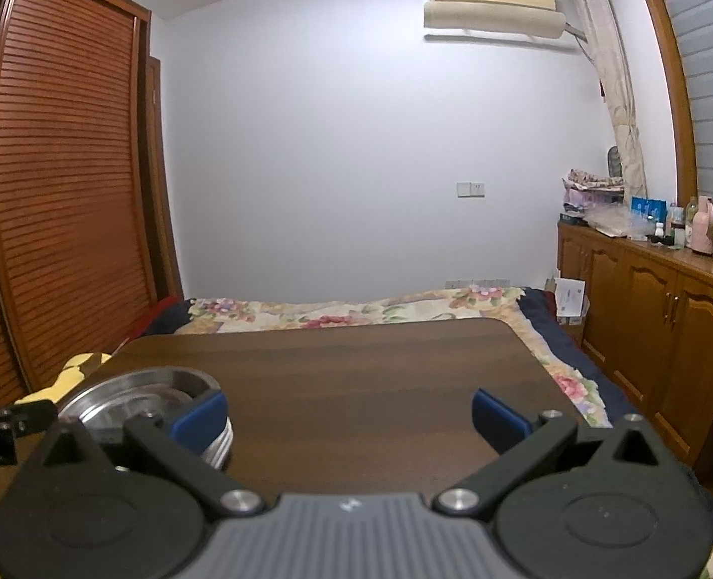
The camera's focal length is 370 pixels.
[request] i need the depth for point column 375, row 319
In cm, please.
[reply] Roughly 137.0cm.
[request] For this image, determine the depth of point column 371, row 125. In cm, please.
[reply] Roughly 203.4cm.
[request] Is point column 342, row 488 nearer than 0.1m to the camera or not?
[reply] No.
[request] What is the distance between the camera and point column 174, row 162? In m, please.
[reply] Roughly 2.163m.
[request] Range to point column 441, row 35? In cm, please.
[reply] Roughly 184.0cm.
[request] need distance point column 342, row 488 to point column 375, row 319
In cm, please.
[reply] Roughly 110.4cm.
